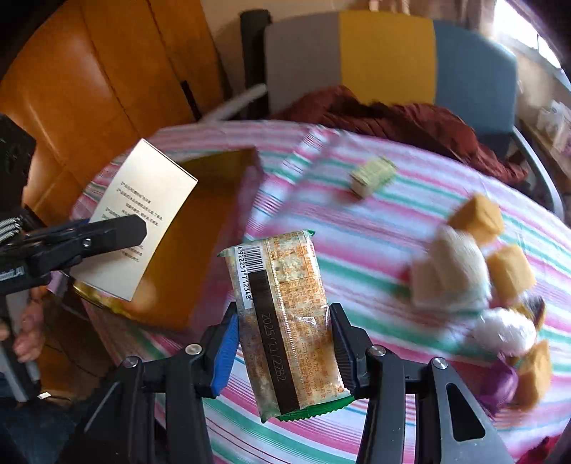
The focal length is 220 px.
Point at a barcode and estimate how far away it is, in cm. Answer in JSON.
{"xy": [252, 255], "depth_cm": 11.7}
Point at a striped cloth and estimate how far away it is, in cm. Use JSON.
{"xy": [367, 242], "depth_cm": 24.3}
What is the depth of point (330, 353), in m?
0.100
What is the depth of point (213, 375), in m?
0.068
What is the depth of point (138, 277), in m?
0.126
